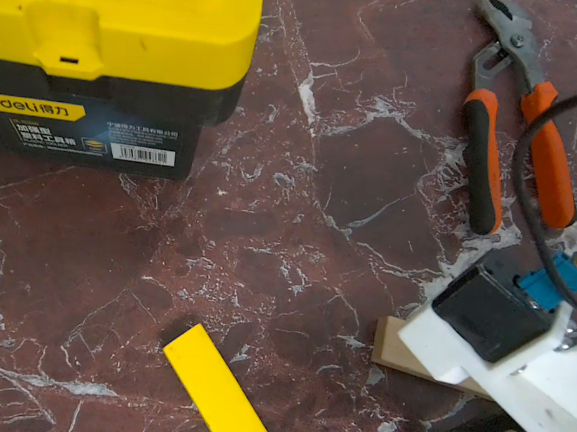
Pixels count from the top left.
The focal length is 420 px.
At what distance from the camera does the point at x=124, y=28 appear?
6.1 in.
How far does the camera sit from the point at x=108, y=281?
10.5 in.
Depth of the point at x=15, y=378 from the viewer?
8.9 in.
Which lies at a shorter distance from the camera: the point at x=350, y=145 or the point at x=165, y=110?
The point at x=165, y=110.
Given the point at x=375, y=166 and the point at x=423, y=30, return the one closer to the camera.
The point at x=375, y=166.
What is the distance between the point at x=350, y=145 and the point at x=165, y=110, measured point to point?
7.6 in.
